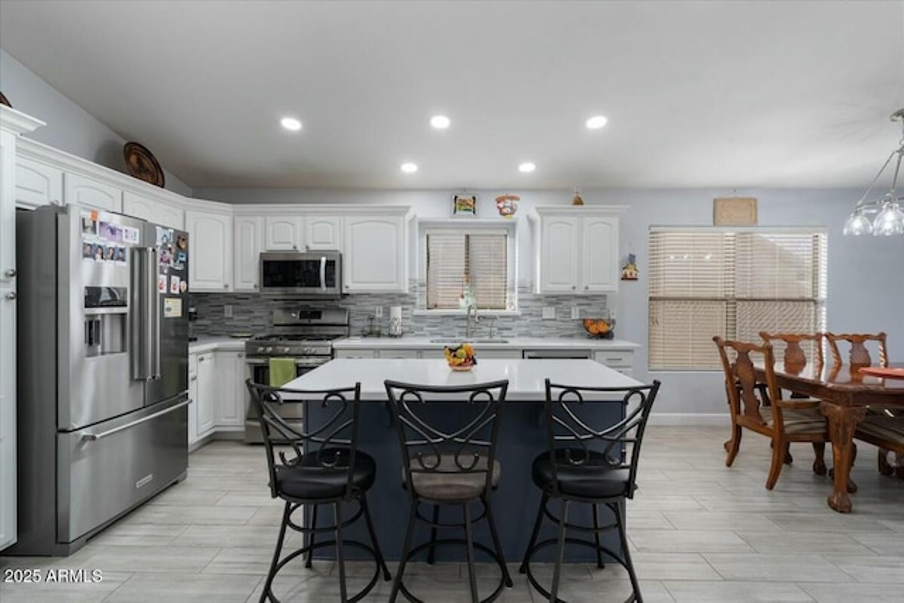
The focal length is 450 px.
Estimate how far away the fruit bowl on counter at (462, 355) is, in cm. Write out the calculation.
Edge pixels: (444, 357), (476, 357)
Physical size ~ 18.1 cm
Size in the image = 476 - 444 = 32 px
Distance = focal length * physical size / size in the image = 450 * 18.1 / 32 = 254.5 cm
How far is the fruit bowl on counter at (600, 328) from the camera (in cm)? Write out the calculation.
Edge pixels: (582, 325), (614, 327)
Physical size ~ 33.1 cm
Size in the image = sqrt((614 - 582)**2 + (327 - 325)**2) = 32 px
Distance = focal length * physical size / size in the image = 450 * 33.1 / 32 = 465.5 cm
